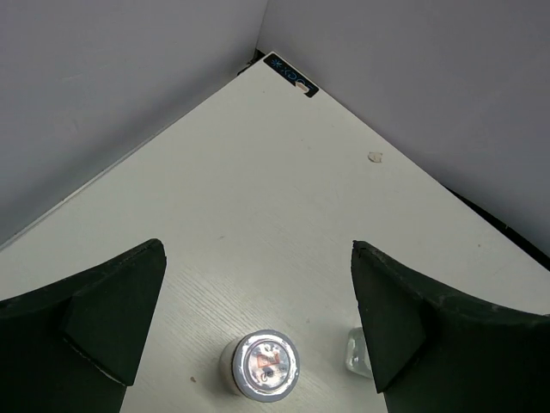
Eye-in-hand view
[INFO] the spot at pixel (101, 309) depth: 9 centimeters
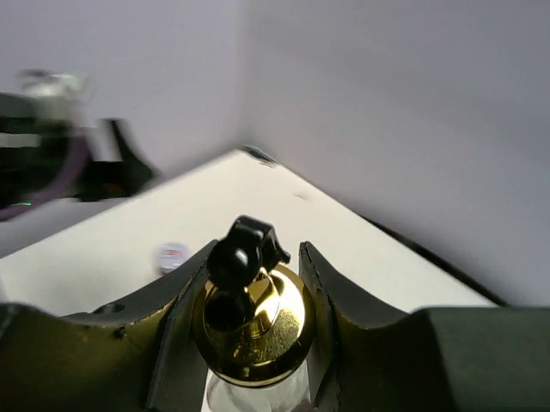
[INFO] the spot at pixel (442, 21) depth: 55 centimeters
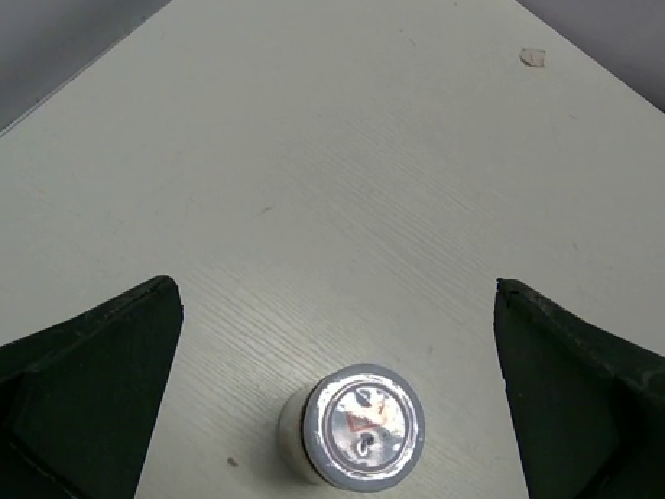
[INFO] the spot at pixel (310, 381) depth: 38 centimeters
